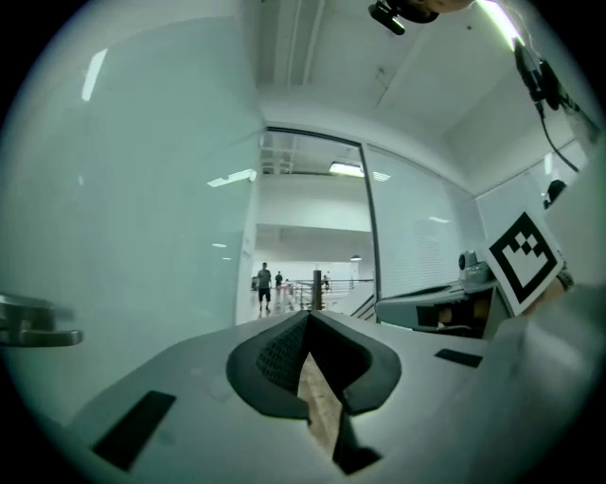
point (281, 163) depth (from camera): 2.65 m
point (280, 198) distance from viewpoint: 2.87 m
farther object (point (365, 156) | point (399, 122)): point (399, 122)
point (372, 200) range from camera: 1.01 m
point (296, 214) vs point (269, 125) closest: point (269, 125)
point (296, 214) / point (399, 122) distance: 2.38 m
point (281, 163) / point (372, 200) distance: 2.29 m
